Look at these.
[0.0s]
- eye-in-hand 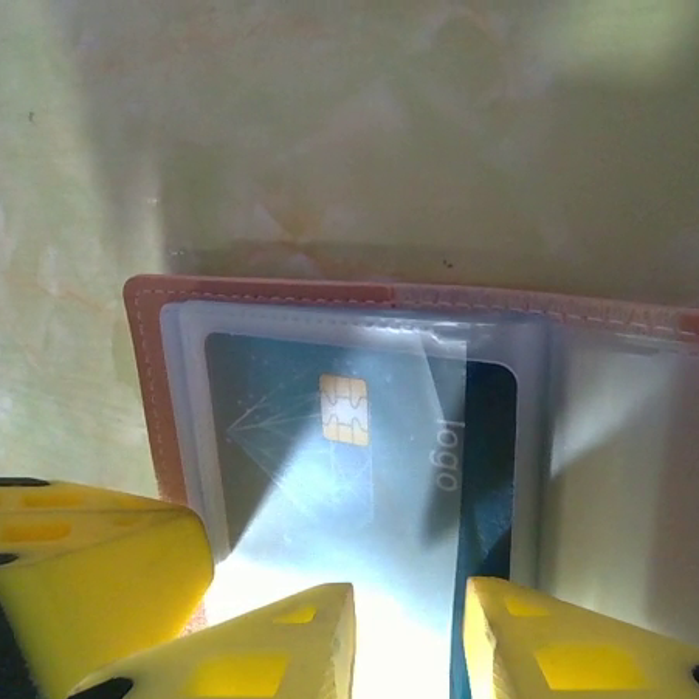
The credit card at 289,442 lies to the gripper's left.
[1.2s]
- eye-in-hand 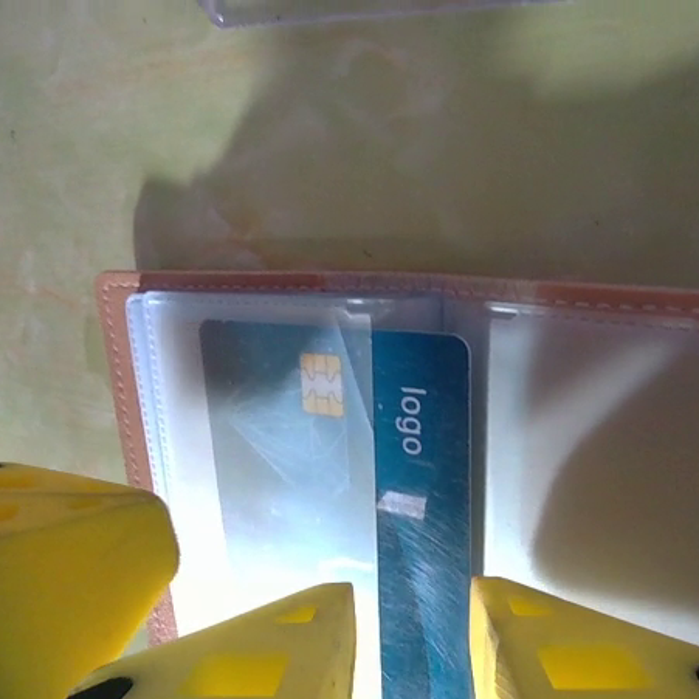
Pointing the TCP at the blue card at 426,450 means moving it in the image up.
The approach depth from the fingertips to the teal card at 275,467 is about 0.03 metres.
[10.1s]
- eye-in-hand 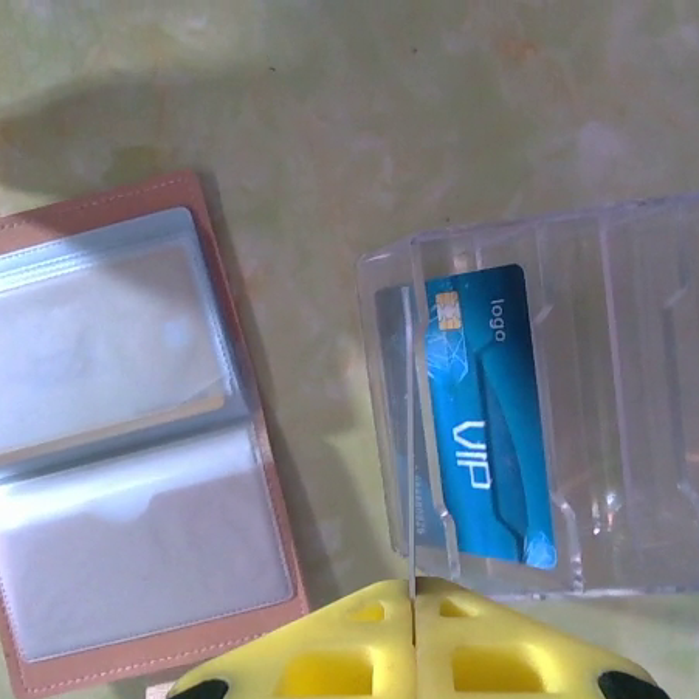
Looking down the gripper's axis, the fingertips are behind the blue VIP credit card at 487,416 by 0.08 metres.
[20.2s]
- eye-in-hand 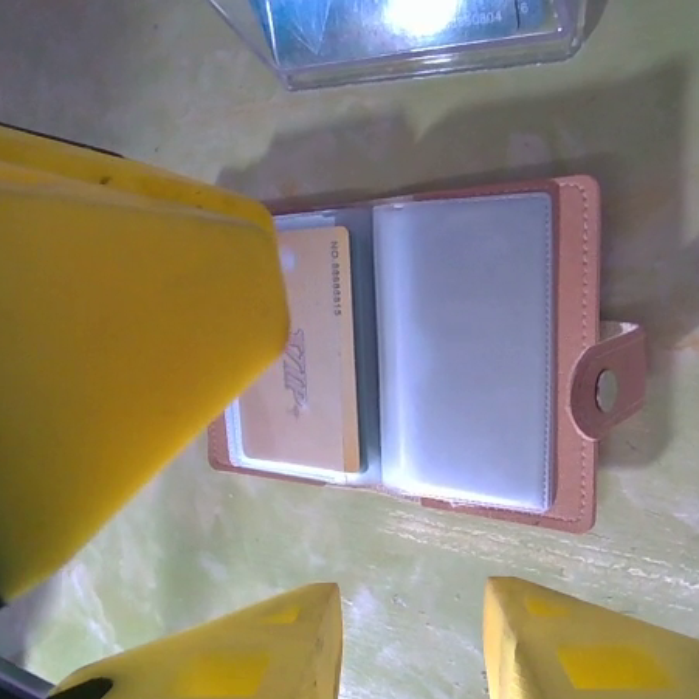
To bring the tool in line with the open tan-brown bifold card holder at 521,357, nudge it right.
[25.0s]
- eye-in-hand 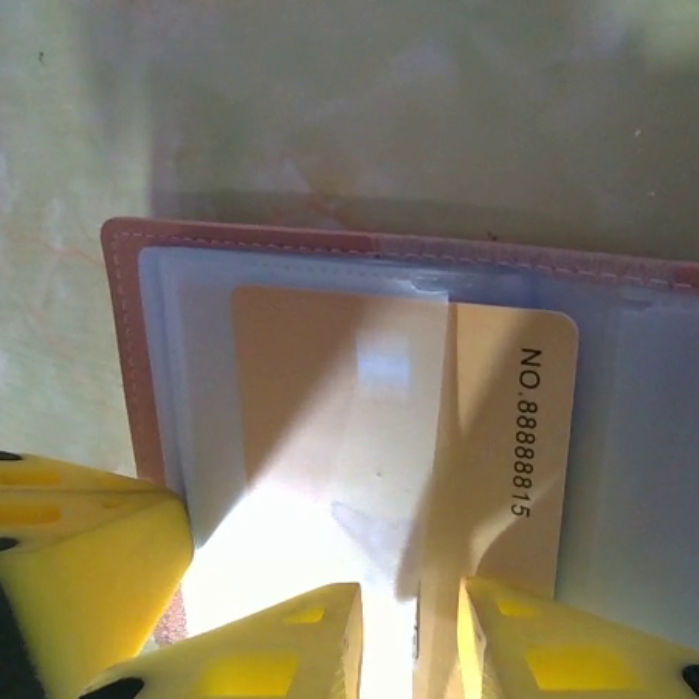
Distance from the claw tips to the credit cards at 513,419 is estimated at 0.03 metres.
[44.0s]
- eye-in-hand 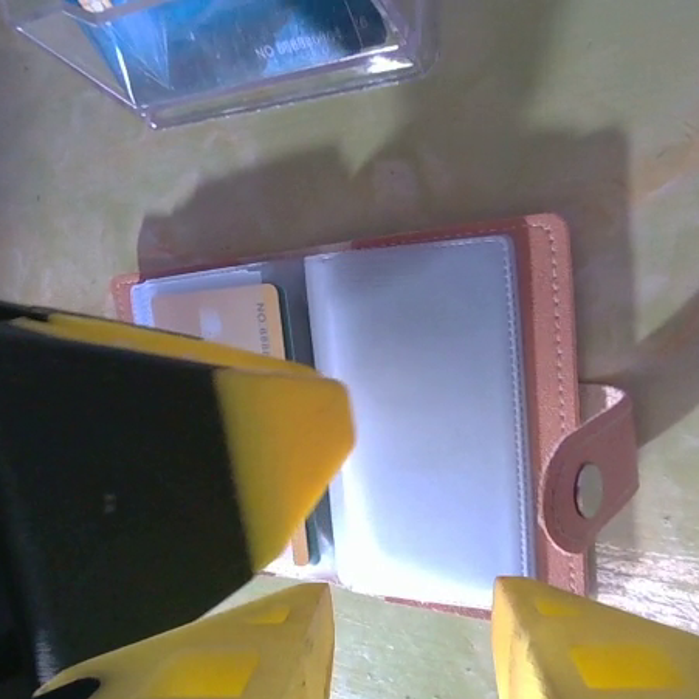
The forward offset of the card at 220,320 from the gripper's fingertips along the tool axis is 0.10 metres.
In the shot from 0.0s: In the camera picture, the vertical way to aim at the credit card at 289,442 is up.
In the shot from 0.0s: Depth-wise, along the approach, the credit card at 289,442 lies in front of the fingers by 0.02 metres.
